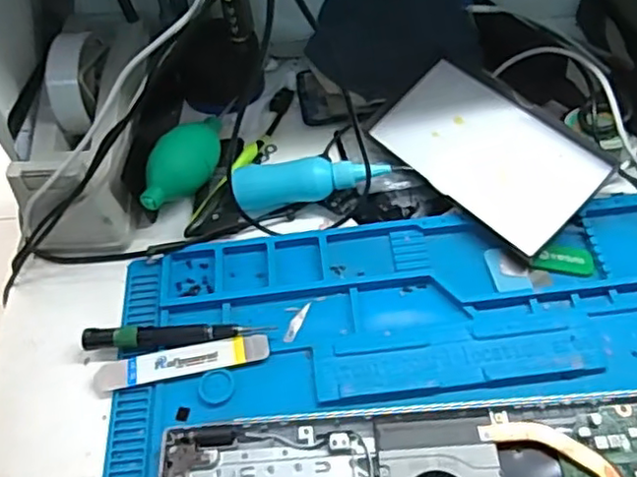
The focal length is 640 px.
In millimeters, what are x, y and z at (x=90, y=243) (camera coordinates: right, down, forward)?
(-175, 3, 498)

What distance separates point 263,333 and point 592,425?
21.4cm

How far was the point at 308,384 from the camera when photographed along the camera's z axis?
43.5cm

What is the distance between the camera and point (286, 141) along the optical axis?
0.574 meters

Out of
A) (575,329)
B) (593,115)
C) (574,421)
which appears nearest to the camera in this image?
(574,421)

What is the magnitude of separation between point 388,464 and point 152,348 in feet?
0.584

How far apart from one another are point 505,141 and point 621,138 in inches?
3.36

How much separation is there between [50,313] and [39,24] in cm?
24.6

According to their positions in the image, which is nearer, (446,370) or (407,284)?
(446,370)

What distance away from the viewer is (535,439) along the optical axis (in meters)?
0.395

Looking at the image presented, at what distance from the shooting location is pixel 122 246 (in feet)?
1.683

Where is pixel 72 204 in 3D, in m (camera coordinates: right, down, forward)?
(-0.176, -0.025, 0.461)

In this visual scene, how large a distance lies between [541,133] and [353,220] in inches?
6.41

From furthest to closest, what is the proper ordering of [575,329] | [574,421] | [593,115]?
[593,115]
[575,329]
[574,421]

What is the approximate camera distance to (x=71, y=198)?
458mm

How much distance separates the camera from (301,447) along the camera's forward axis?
1.327 feet

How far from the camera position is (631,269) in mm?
468

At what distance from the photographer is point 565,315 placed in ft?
1.492

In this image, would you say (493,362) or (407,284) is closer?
(493,362)

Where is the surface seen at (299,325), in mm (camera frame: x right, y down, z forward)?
(-13, 60, 460)

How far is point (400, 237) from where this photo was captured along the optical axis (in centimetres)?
50.0

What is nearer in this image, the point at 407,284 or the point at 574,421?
the point at 574,421

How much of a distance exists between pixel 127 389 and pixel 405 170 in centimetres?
26.5
